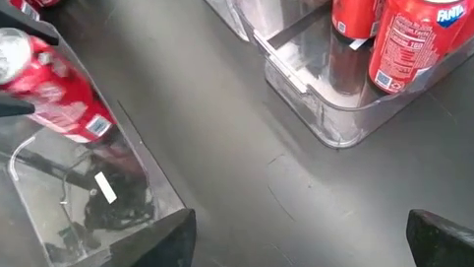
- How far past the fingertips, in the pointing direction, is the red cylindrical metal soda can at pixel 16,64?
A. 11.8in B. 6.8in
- B. 6.8in
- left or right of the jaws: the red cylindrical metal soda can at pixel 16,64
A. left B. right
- A. left
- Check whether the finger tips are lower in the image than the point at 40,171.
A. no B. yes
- B. yes
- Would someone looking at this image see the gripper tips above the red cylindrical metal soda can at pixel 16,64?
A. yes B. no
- B. no
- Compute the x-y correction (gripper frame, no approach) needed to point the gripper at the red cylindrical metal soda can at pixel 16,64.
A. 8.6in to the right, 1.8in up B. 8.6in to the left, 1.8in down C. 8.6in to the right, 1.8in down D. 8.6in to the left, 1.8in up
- D. 8.6in to the left, 1.8in up
